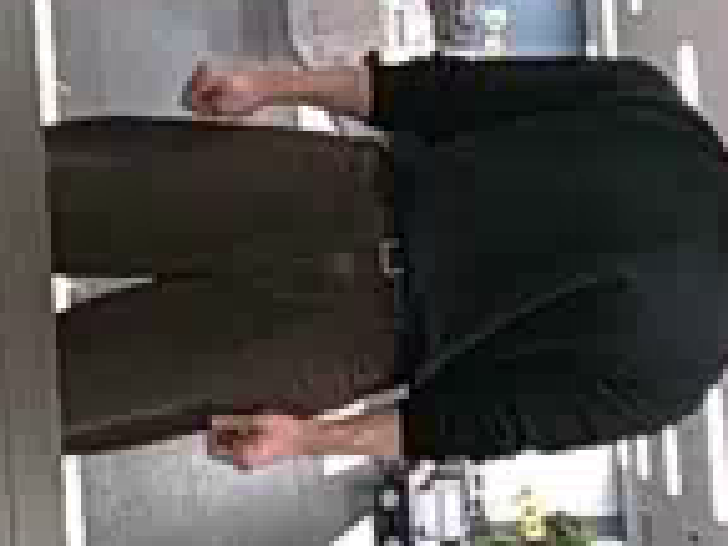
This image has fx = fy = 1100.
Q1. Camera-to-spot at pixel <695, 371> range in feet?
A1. 4.4 ft

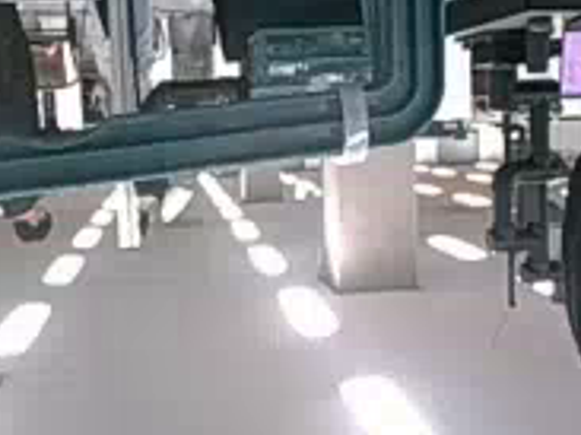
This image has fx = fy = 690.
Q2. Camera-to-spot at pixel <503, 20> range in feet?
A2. 6.3 ft

